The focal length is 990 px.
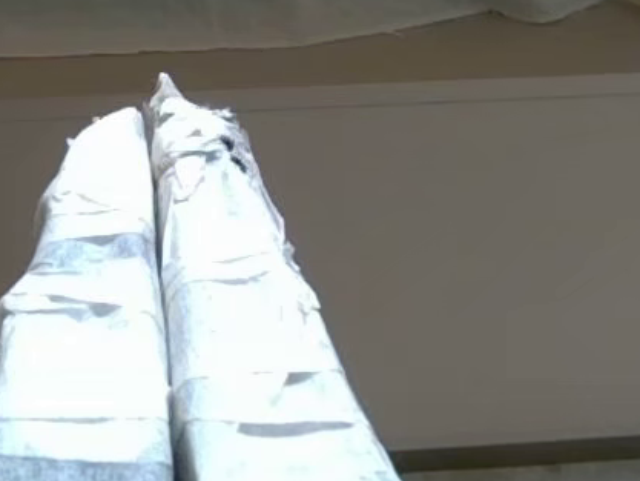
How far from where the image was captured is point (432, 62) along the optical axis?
1.887 ft

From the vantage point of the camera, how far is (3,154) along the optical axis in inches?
20.46

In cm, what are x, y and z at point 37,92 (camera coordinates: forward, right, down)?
(50.6, -15.1, -7.9)

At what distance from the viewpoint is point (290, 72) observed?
1.808 ft

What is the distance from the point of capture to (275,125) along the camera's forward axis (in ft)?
1.814

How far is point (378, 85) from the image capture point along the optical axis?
0.555 metres

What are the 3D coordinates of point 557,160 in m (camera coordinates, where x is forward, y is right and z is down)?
(0.625, 0.133, -0.047)

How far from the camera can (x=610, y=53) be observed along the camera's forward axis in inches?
23.80

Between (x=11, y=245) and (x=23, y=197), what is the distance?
38 mm

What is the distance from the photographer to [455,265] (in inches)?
26.24

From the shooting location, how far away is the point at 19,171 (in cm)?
52.9

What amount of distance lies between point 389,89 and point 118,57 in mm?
149

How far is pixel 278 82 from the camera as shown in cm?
54.3

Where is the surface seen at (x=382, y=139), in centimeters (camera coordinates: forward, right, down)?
(57.9, 3.2, -5.7)
